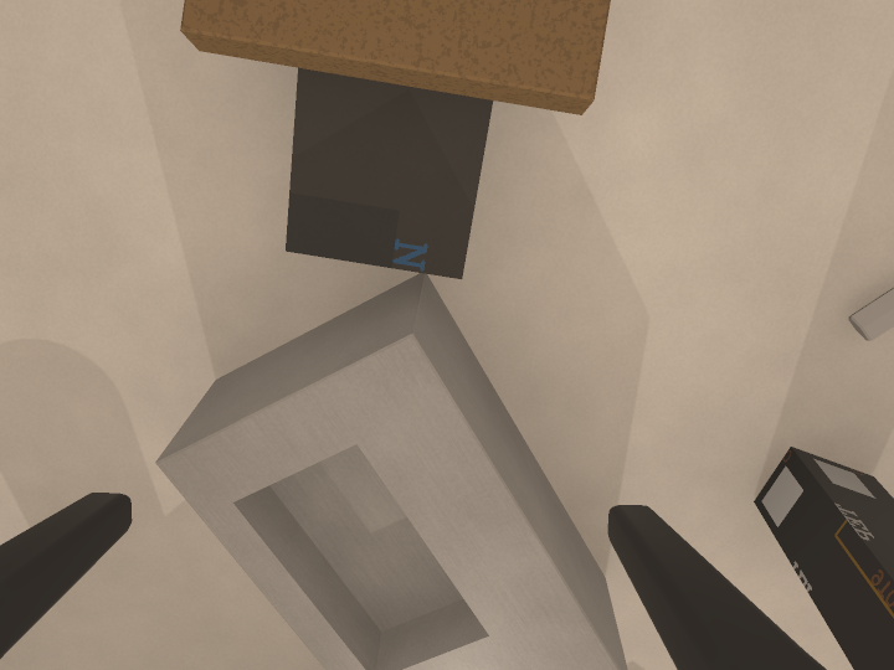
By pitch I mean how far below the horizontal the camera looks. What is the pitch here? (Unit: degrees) 67
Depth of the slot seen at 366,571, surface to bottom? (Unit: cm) 1.7
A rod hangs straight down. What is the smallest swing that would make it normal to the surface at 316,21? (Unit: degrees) 20
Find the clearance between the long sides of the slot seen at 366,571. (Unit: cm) 3.5
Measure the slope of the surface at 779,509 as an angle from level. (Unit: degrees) 90
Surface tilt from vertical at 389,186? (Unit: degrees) 90
